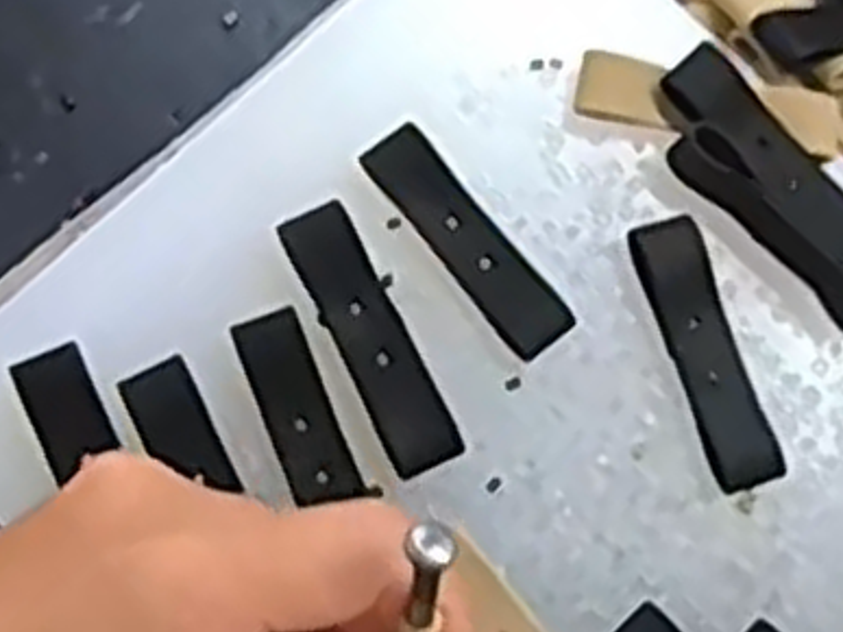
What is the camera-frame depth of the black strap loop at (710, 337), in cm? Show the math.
Edges: (654, 222), (756, 489)
Actual size across the line of sight ≈ 6.5 cm
Apparent size = sqrt((756 - 654)^2 + (489 - 222)^2) = 286 px
Focal length ≈ 1500 px
Depth = focal length * actual size / apparent size = 1500 * 6.5 / 286 = 34.1 cm
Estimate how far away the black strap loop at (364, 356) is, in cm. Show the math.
Edges: (306, 213), (435, 468)
Actual size across the line of sight ≈ 6.4 cm
Apparent size = sqrt((435 - 306)^2 + (468 - 213)^2) = 286 px
Depth = focal length * actual size / apparent size = 1500 * 6.4 / 286 = 33.6 cm
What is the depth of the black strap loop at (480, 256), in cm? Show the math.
Edges: (382, 138), (552, 344)
Actual size across the line of sight ≈ 6.1 cm
Apparent size = sqrt((552 - 382)^2 + (344 - 138)^2) = 267 px
Depth = focal length * actual size / apparent size = 1500 * 6.1 / 267 = 34.3 cm
